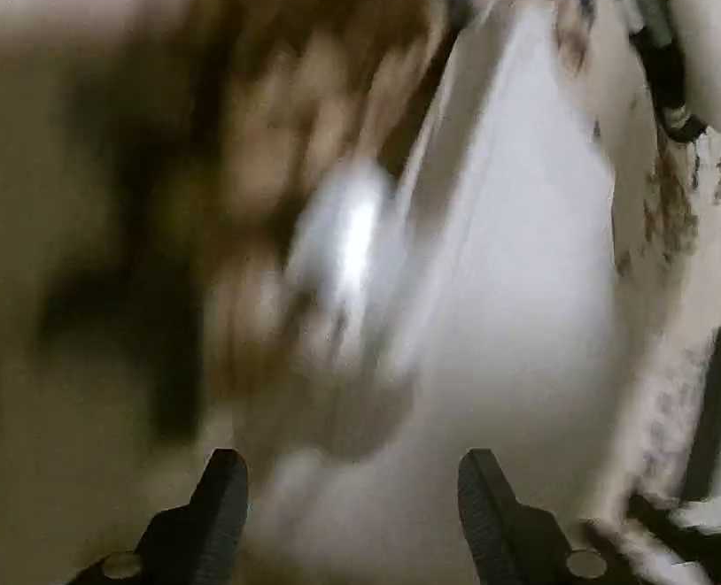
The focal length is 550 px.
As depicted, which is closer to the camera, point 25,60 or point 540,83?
point 25,60

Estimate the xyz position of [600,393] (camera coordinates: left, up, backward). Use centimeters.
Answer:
(-17.3, -7.1, -35.8)

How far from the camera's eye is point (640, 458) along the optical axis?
0.515 metres

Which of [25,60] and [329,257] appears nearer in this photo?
[25,60]

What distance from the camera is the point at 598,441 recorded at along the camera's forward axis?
0.380 m

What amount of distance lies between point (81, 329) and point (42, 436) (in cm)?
2.8

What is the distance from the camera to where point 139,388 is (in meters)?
0.127

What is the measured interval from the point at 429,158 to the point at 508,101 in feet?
0.184

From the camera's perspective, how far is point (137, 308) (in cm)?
12.4

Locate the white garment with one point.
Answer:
(523, 248)

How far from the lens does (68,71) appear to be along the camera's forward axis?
0.330 ft

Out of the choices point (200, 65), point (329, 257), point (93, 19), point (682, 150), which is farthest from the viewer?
point (682, 150)

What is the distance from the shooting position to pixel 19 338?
104 mm

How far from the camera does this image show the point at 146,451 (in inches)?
5.13

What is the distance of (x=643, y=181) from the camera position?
1.172 ft

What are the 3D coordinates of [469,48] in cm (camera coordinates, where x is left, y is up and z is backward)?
(-4.2, 9.5, -19.3)

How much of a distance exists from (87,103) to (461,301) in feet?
0.509
